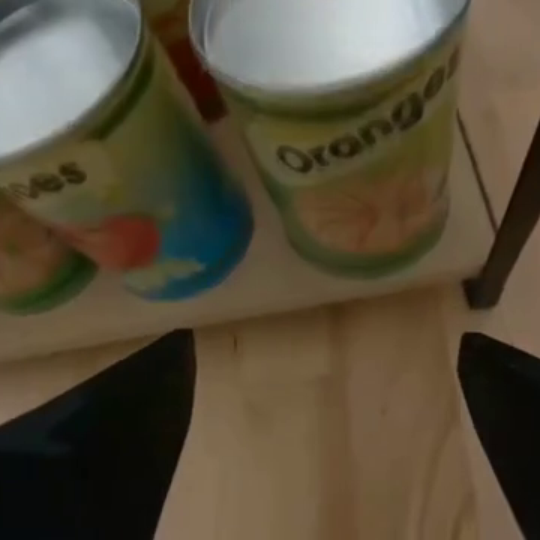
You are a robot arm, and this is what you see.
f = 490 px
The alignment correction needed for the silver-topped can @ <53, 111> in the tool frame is 7.4 cm left and 5.2 cm up.
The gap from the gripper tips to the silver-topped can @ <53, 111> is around 9.8 cm.
